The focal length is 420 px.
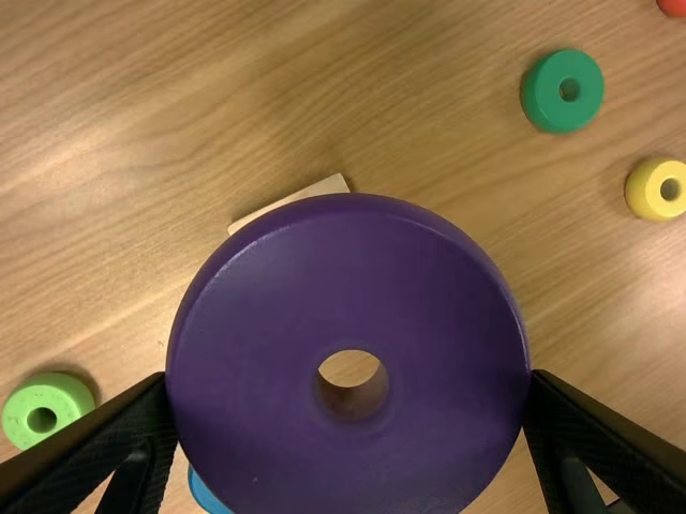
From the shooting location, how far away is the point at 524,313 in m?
0.331

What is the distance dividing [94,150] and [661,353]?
0.467 m

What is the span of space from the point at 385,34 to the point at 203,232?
18.7 cm

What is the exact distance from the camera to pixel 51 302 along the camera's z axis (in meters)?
0.279

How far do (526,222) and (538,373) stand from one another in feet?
0.876

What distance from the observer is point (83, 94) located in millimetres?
267

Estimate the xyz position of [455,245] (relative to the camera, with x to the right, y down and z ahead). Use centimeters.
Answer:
(2.0, -0.2, 7.9)

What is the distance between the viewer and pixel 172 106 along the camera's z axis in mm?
276

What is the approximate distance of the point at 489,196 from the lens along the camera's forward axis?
1.036ft

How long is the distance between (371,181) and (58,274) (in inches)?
8.74

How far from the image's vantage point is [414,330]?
81mm

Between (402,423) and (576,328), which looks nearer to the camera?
(402,423)

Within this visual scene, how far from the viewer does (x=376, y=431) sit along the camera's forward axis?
0.275 feet

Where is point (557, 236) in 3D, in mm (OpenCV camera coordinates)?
(166, -15, 328)

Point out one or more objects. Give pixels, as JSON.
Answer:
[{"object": "purple ring", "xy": [257, 322]}]

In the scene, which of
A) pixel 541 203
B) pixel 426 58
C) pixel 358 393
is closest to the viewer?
pixel 358 393

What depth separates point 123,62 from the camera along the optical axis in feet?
0.881

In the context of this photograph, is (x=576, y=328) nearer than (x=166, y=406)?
No
